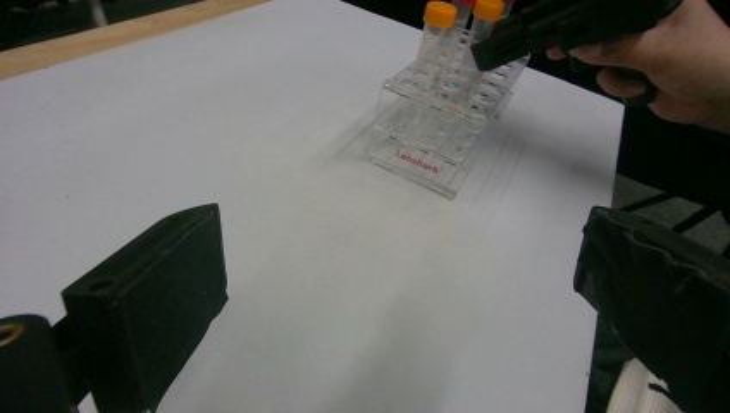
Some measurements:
Between point (216, 377) and point (658, 326), the one more in the foreground is point (658, 326).
Between point (229, 322) and point (624, 269), the one more in the foreground is point (624, 269).
Between point (345, 24) and point (438, 198), the one more in the foreground is point (438, 198).
The range from the camera to point (519, 269) is 25.8 centimeters.
